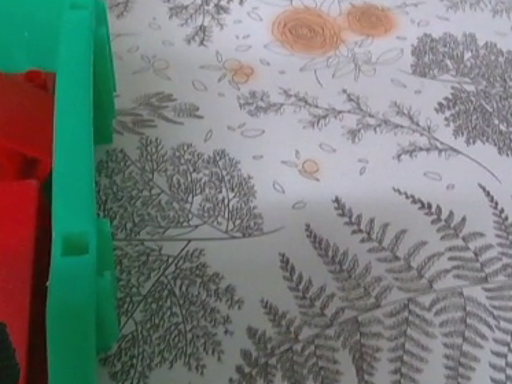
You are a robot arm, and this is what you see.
Q1. State the lateral offset of the green bin seen at (81, 221) with respect to the gripper tips. (Unit: mm) Answer in a sentence.
A1. To be in line with the green bin seen at (81, 221), the fingertips should slide 48 mm left.

Q2. With 60 mm more along my pointing direction, would I still be short of the green bin seen at (81, 221)?
A2. no

